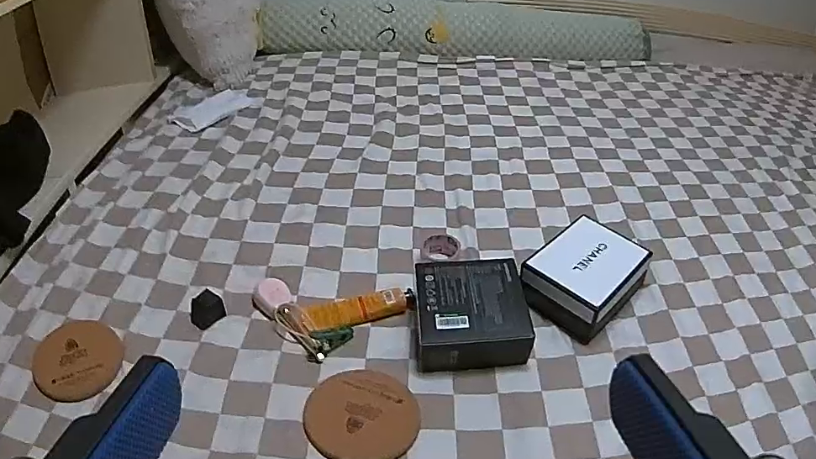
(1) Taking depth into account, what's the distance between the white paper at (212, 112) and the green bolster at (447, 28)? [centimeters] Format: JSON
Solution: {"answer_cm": 53.0}
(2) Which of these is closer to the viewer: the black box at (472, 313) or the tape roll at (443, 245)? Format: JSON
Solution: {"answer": "black box"}
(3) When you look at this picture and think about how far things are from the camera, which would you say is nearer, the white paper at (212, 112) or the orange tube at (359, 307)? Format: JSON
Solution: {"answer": "orange tube"}
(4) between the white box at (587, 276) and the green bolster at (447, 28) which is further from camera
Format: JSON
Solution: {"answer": "green bolster"}
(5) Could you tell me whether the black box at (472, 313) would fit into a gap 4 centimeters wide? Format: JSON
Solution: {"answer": false}
